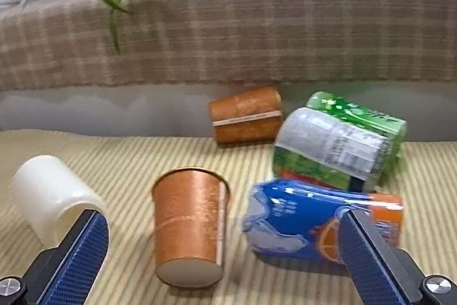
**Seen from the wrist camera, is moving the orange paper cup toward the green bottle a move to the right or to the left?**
right

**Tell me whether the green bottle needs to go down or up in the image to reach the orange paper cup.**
down

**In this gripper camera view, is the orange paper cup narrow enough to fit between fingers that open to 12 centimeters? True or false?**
true

